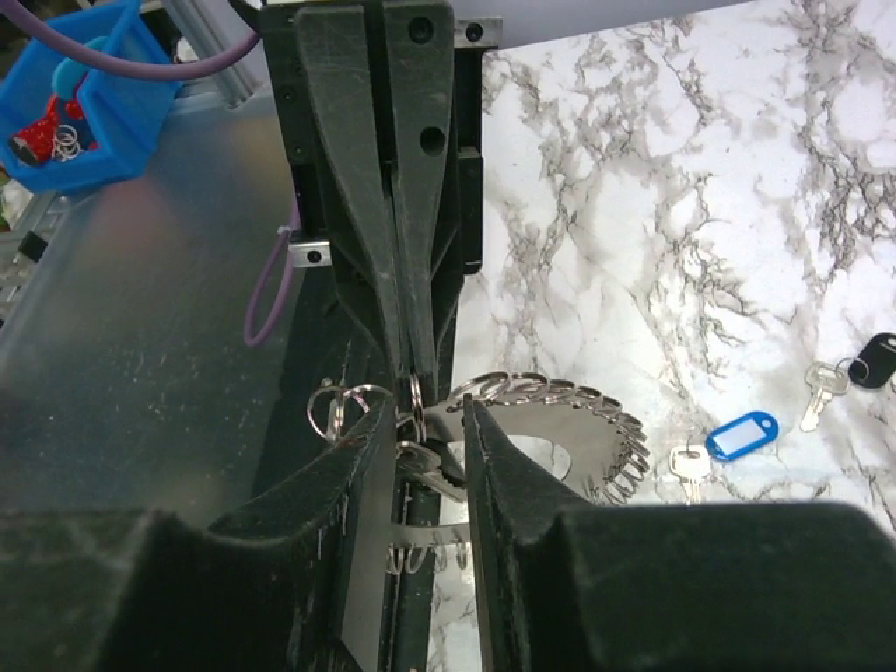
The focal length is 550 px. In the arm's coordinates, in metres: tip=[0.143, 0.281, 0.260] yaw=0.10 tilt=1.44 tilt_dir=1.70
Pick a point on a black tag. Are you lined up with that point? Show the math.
Black tag: pixel (872, 367)
Going straight down, the gripper lands at: (448, 441)
Offset right in the image: about 0.234 m
Offset up in the image: about 0.111 m
Image right, in the arm's axes = (cos(yaw), sin(yaw)) = (cos(0.10), sin(0.10)) = (0.995, 0.100)
Image up, in the arm's axes = (-sin(yaw), cos(yaw)) = (-0.100, 0.995)
Move = offset right * image right + offset up * image up = 0.234 * (0.995, 0.100) + 0.111 * (-0.100, 0.995) = (0.222, 0.134) m
Target = tip + move = (0.143, 0.281) + (0.222, 0.134) = (0.365, 0.415) m
Length of the move = sqrt(0.222^2 + 0.134^2) = 0.259 m
Lined up (within 0.02 m)? 0.259 >= 0.02, so no
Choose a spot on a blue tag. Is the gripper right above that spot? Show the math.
Blue tag: pixel (753, 430)
Going straight down, the gripper lands at: (448, 441)
Offset right in the image: about 0.152 m
Offset up in the image: about 0.077 m
Image right, in the arm's axes = (cos(yaw), sin(yaw)) = (cos(0.10), sin(0.10)) = (0.995, 0.100)
Image up, in the arm's axes = (-sin(yaw), cos(yaw)) = (-0.100, 0.995)
Move = offset right * image right + offset up * image up = 0.152 * (0.995, 0.100) + 0.077 * (-0.100, 0.995) = (0.144, 0.092) m
Target = tip + move = (0.143, 0.281) + (0.144, 0.092) = (0.287, 0.373) m
Length of the move = sqrt(0.144^2 + 0.092^2) = 0.171 m
Lined up (within 0.02 m)? 0.171 >= 0.02, so no
